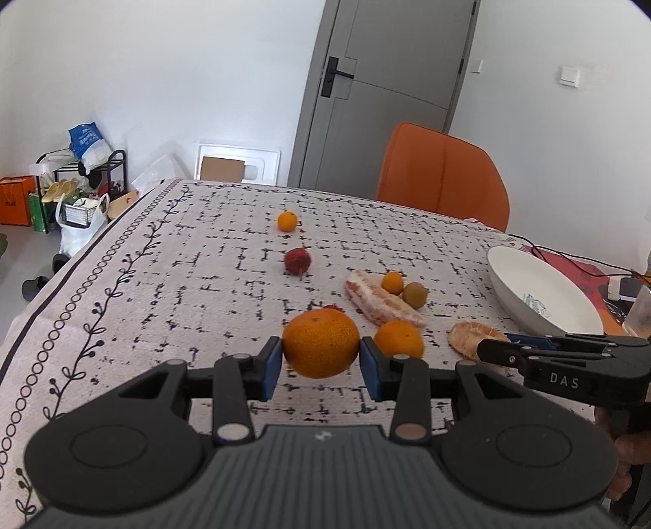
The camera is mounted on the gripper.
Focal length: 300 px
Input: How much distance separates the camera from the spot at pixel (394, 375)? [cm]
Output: 10.2 centimeters.
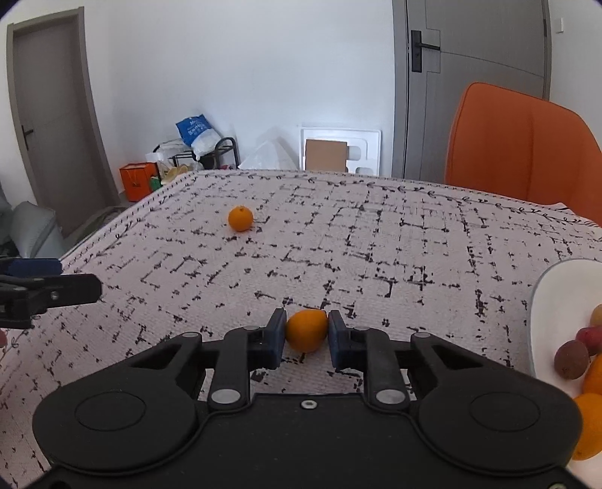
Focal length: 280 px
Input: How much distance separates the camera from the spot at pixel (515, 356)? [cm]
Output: 13.4 centimeters.
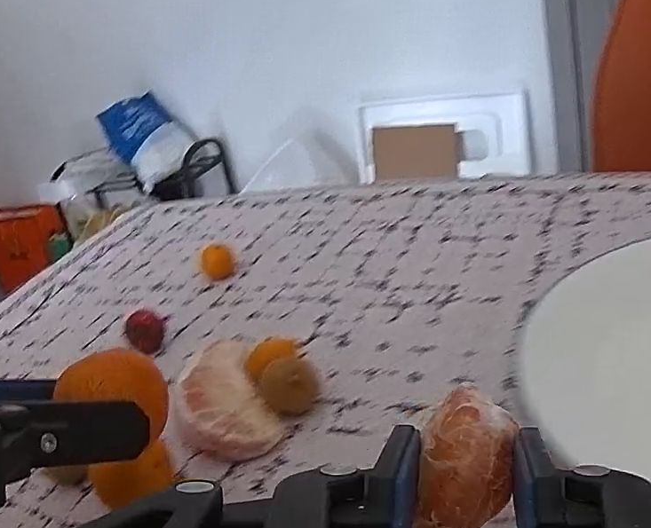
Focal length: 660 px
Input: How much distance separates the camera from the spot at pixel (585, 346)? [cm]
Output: 25.8 centimeters.
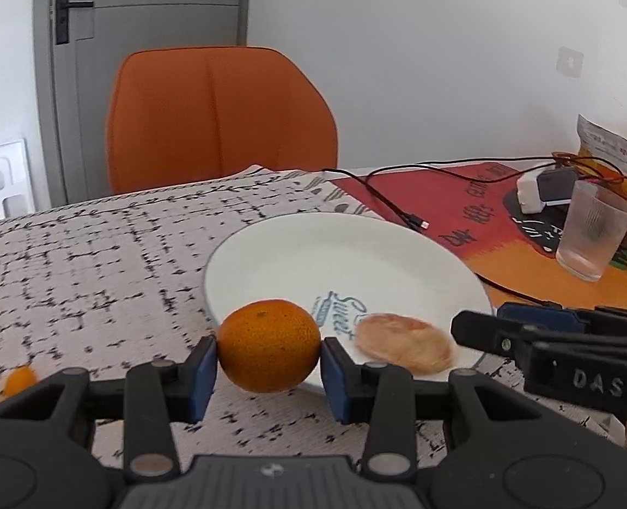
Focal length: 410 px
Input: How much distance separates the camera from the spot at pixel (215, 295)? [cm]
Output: 25.4 centimeters.
